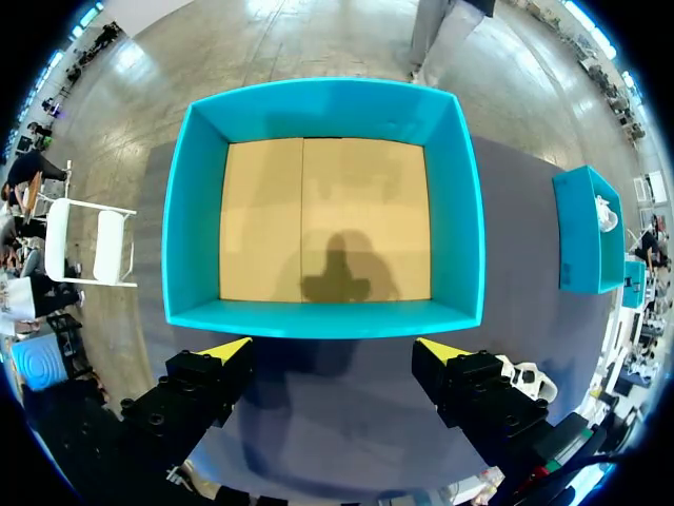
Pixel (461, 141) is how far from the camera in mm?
217 mm

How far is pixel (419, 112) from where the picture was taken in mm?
254 mm

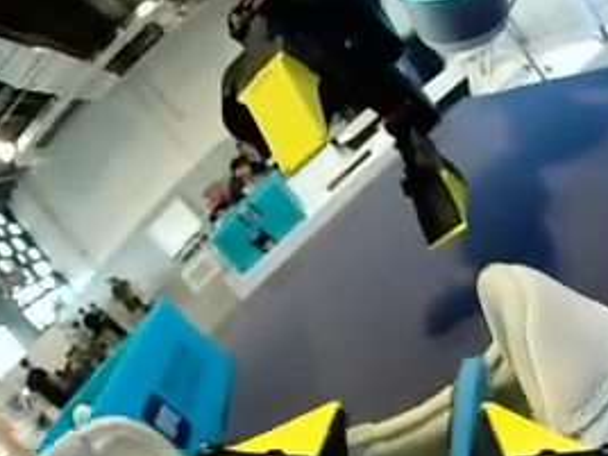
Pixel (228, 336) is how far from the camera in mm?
835 mm

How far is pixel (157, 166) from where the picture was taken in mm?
7215 mm

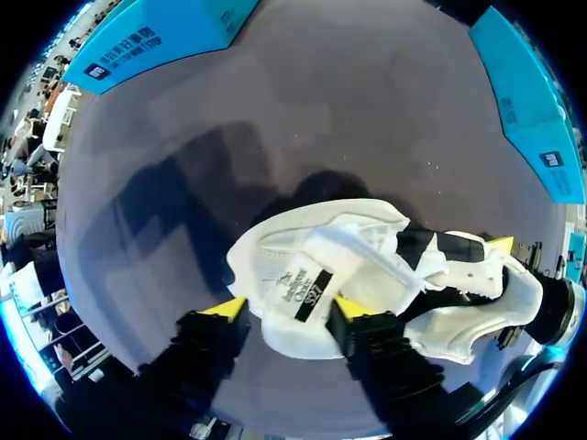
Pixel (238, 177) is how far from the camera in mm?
174 mm

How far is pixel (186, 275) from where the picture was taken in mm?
190 mm

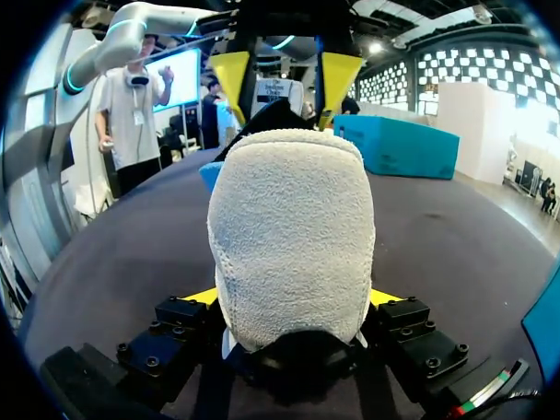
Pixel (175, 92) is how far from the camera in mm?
1569 mm

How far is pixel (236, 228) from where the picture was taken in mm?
68 mm

